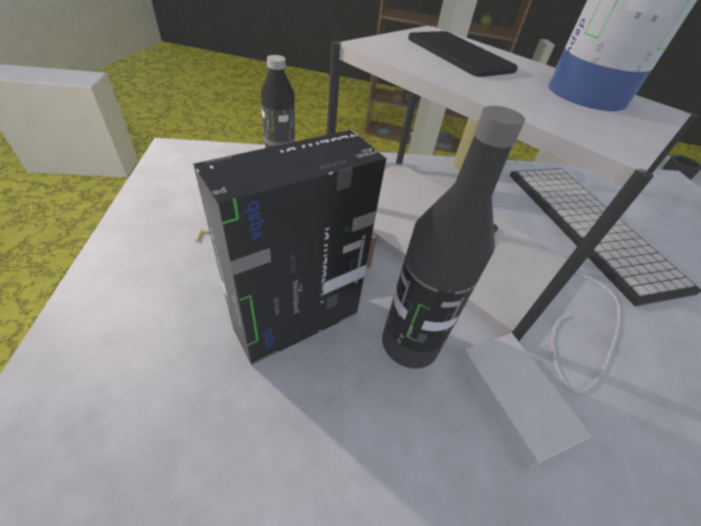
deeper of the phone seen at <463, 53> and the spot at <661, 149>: The phone seen at <463, 53>
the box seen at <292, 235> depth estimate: 32 centimetres
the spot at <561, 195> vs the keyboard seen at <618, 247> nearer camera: The keyboard seen at <618, 247>
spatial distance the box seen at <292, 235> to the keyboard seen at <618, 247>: 60 centimetres
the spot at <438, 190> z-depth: 69 centimetres
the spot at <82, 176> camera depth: 186 centimetres
